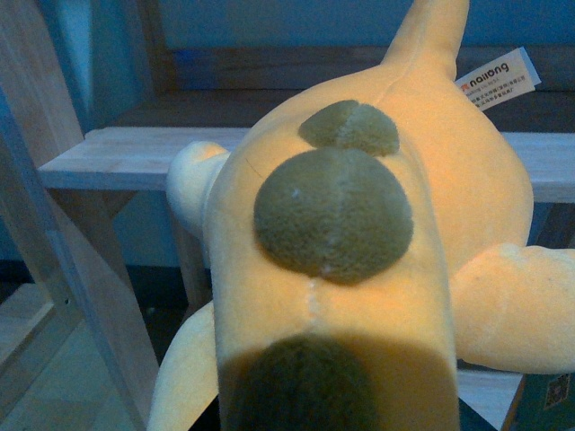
Prompt: What depth would a depth sensor at the camera report for point 36,165 (centimeters)? Answer in a sentence.
Response: Relative to the camera, point 36,165 sits at a depth of 29.4cm.

Prompt: What depth would a depth sensor at the camera report for point 156,23 (centimeters)? Answer in a sentence.
Response: Relative to the camera, point 156,23 sits at a depth of 50.2cm.

Prompt: What depth would a depth sensor at the camera report for point 315,352 (centimeters)? Answer in a sentence.
Response: Relative to the camera, point 315,352 sits at a depth of 6.8cm.

Prompt: What depth would a depth sensor at the camera report for point 312,358 (centimeters)? Answer in a sentence.
Response: Relative to the camera, point 312,358 sits at a depth of 6.8cm.

Prompt: What depth would a depth sensor at the camera report for point 94,141 (centimeters)? Answer in a sentence.
Response: Relative to the camera, point 94,141 sits at a depth of 33.7cm.

Prompt: How far off is point 94,141 from point 312,358 (centimeters)? Answer in a sentence.
Response: The vector from point 312,358 to point 94,141 has a length of 34.3cm.

Prompt: Estimate the real-world distance between point 36,165 and point 156,23. Answer in centimeters. Answer in a sentence.
Response: The estimated distance from point 156,23 to point 36,165 is 31.3cm.

